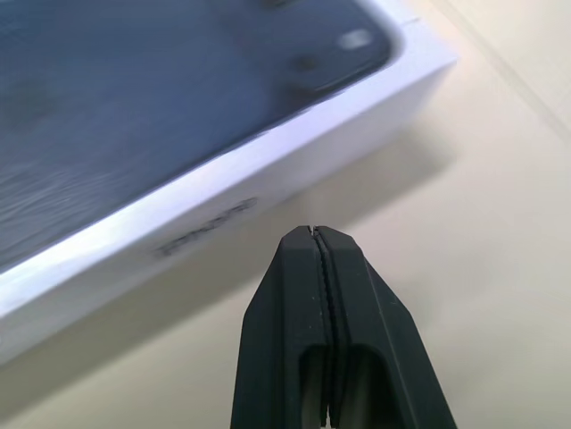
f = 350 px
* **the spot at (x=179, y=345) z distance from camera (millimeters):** 103
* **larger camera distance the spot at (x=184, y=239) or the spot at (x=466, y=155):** spot at (x=466, y=155)
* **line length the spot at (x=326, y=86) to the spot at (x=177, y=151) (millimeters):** 45
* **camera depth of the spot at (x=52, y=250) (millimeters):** 81
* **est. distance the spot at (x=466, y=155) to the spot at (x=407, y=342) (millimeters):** 118
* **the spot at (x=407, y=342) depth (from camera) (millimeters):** 60
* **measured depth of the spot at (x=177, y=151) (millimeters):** 91
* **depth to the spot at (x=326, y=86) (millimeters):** 99
